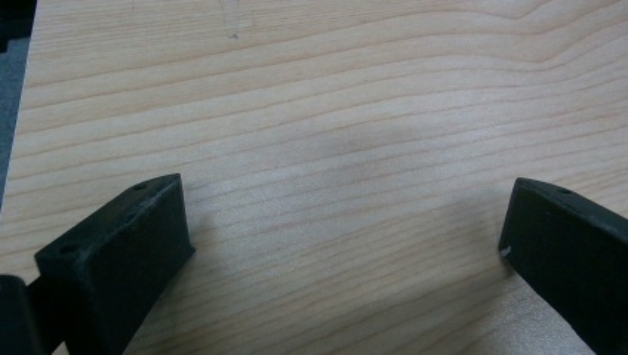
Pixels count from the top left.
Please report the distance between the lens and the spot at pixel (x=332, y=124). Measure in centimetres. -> 14.0
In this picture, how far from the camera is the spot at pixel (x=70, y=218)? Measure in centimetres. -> 12.1
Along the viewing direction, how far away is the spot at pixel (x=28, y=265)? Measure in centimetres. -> 11.4
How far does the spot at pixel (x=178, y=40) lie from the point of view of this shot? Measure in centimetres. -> 15.7
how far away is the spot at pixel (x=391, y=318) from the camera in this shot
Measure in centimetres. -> 11.1
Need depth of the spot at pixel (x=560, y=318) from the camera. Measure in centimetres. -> 11.2
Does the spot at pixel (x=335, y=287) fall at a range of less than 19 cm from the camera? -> Yep.
